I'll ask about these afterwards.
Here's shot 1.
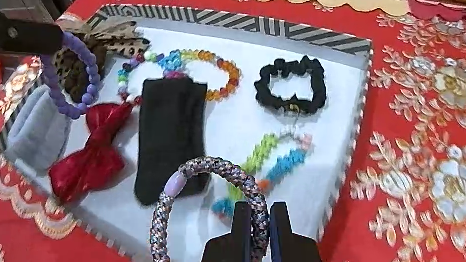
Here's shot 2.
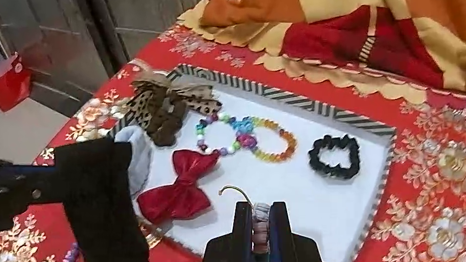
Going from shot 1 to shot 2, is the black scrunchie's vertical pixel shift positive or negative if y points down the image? positive
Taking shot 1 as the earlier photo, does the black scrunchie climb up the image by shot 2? no
